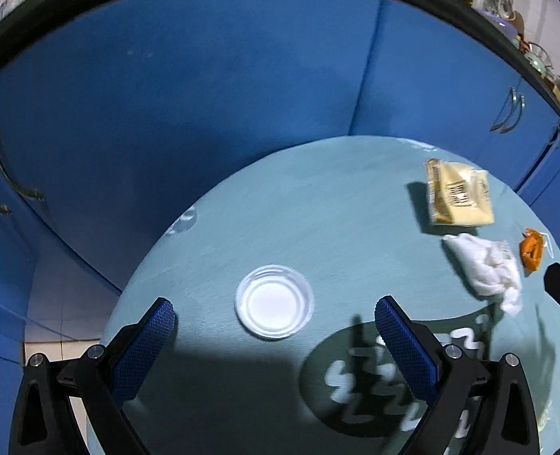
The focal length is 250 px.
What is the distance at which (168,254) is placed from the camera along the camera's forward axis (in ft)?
0.483

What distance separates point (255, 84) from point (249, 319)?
169 millimetres

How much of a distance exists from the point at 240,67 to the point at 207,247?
13.4cm

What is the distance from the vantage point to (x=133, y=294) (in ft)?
0.422

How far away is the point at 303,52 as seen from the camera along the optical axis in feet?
0.518

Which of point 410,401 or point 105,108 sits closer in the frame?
point 410,401

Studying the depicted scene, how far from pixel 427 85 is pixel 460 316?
0.243 metres

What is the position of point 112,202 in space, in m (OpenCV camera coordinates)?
(-0.172, -0.028, 0.210)

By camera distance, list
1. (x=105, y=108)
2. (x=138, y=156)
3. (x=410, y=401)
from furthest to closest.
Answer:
(x=138, y=156)
(x=105, y=108)
(x=410, y=401)

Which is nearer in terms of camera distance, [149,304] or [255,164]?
[149,304]

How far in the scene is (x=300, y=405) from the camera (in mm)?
100

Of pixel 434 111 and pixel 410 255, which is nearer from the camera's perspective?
pixel 410 255

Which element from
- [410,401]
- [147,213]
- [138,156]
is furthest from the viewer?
[147,213]

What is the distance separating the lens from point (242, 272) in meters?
0.143

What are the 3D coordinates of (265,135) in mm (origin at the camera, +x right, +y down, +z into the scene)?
(-13, -85, 217)

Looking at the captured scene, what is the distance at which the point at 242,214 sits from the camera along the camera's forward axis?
0.169 m

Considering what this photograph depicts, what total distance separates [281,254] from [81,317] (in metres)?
0.556

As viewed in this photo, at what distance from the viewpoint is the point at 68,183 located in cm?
16.7

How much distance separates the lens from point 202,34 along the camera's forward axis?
12.3 centimetres

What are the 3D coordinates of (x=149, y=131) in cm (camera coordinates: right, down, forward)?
(-10.6, -8.0, 17.0)

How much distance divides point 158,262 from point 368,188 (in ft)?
0.550

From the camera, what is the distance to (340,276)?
145mm

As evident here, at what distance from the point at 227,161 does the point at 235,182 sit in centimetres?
5.2
